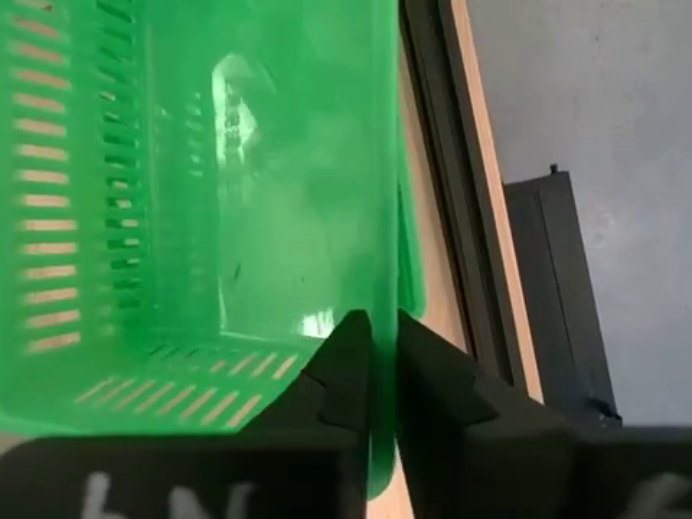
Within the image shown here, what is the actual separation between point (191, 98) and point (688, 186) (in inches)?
51.05

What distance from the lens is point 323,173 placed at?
0.170m

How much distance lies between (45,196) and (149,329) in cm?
6.0

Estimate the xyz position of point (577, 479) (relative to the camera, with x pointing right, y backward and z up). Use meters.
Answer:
(0.019, -0.037, -0.018)

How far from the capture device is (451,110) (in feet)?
0.731

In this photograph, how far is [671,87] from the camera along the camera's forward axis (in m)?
1.090

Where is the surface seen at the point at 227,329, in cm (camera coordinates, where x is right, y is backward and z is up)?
(-4.6, -17.9, -2.7)

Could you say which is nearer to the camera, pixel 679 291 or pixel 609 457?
pixel 609 457

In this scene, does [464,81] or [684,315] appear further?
[684,315]

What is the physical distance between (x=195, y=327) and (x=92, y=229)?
2.02 inches

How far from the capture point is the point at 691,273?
1.149 m

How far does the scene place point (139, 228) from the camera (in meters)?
0.176

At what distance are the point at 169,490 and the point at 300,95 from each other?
0.157 metres

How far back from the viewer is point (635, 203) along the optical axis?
3.614 ft

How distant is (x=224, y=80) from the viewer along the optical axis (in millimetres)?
175

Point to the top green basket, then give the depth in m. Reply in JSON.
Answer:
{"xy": [175, 216], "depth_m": 0.179}

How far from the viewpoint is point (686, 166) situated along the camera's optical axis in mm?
1116

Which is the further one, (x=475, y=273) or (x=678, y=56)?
(x=678, y=56)
